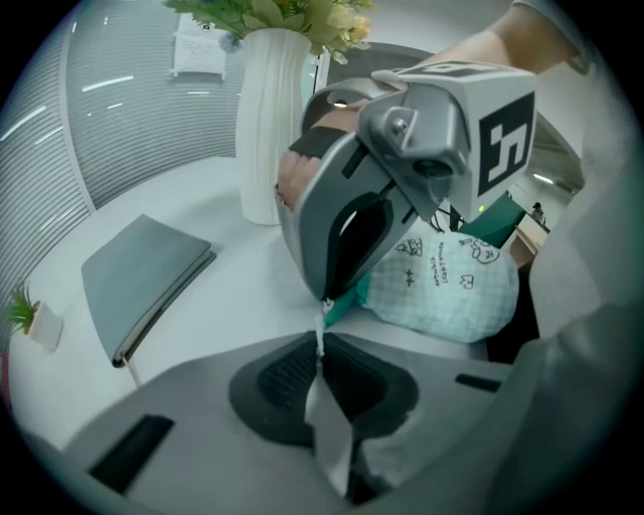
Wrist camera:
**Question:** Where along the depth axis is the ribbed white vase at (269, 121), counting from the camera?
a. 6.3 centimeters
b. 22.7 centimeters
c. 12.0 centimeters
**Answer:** c.

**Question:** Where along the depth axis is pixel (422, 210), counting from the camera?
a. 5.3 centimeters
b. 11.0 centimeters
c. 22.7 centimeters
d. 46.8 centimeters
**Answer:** b.

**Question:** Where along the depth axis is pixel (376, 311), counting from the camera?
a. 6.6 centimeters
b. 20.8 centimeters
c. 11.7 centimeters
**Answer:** c.

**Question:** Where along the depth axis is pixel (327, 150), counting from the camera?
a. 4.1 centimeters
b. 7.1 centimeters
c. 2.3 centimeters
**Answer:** b.

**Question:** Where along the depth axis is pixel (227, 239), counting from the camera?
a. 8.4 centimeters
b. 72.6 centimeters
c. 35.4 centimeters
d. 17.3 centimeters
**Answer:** d.

